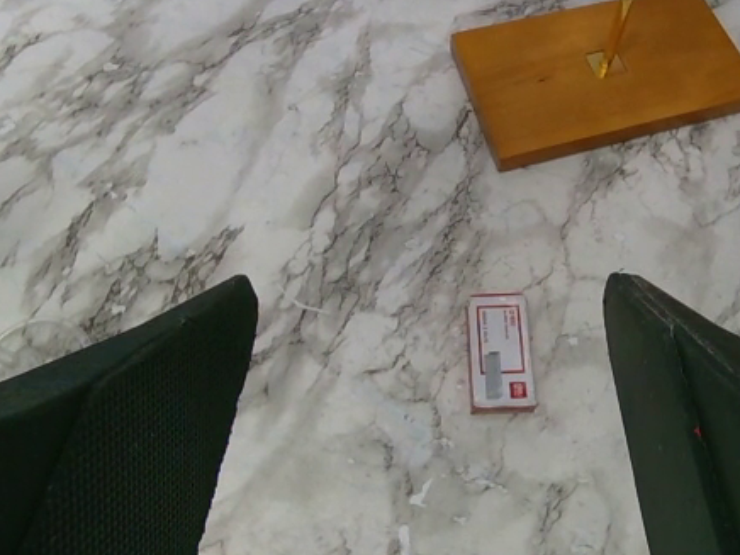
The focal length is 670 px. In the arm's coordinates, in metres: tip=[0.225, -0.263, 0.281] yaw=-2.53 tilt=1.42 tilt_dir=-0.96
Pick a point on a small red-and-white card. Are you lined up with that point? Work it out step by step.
Small red-and-white card: pixel (501, 352)
Spot straight below the gripper: (438, 482)
Gap right in the image ≈ 0.038 m
Gap up in the image ≈ 0.071 m
Image right, in the arm's axes = (cos(yaw), sin(yaw)) = (cos(-2.53), sin(-2.53)) = (-0.819, -0.574)
Image up, in the arm's axes = (-sin(yaw), cos(yaw)) = (0.574, -0.819)
Move = gap right * image right + gap up * image up = 0.038 * (-0.819, -0.574) + 0.071 * (0.574, -0.819) = (0.010, -0.080) m
Goal = tip + move = (0.225, -0.263) + (0.010, -0.080) = (0.235, -0.343) m
Distance to move = sqrt(0.010^2 + (-0.080)^2) = 0.081 m
Lined up (within 0.02 m)? 0.081 >= 0.02, so no
